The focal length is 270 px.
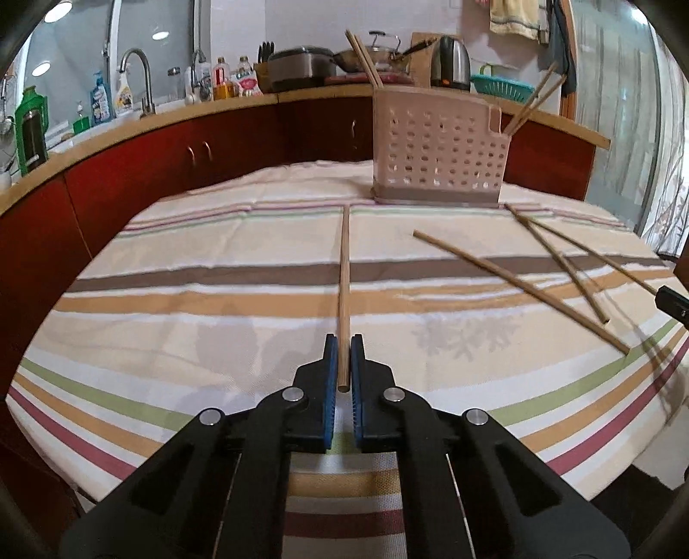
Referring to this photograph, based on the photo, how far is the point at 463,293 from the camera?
7.44 inches

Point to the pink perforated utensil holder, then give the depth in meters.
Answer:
(439, 159), 0.287 meters

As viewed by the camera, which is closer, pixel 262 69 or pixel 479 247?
pixel 479 247

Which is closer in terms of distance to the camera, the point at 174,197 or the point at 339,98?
the point at 174,197

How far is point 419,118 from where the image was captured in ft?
0.83

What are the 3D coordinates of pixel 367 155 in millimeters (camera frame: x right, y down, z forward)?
(74, -409, 814)

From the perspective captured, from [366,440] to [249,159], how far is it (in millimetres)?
948

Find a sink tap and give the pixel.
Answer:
(148, 87)

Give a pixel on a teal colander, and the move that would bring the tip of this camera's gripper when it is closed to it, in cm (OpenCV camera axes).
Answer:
[495,84], offset (55.8, -75.2, 53.5)

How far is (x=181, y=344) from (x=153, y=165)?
0.63 metres

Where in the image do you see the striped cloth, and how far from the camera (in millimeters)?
[215, 301], 187 millimeters

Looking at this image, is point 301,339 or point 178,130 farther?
point 178,130

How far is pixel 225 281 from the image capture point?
0.675 feet

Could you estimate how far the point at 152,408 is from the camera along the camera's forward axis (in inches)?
4.40

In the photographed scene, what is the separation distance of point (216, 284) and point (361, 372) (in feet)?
0.54

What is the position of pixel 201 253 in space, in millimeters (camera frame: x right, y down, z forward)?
(-147, -26, 243)

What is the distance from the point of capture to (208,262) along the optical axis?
0.23 m

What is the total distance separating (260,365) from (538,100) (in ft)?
1.34

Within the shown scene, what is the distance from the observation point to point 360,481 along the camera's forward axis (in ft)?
0.30

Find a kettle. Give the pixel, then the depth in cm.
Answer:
(450, 62), 60.9 cm

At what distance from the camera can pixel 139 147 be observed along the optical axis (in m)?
0.45

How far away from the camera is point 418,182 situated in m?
0.30
